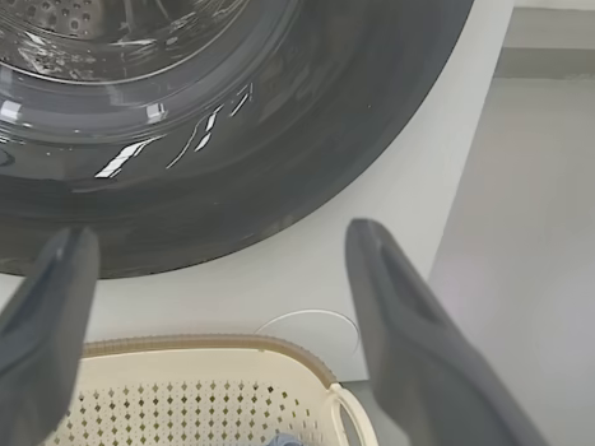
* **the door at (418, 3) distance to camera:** 0.355 meters
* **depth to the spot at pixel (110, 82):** 0.423 meters
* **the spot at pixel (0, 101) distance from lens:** 0.403 meters
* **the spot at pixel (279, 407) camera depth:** 0.554 meters
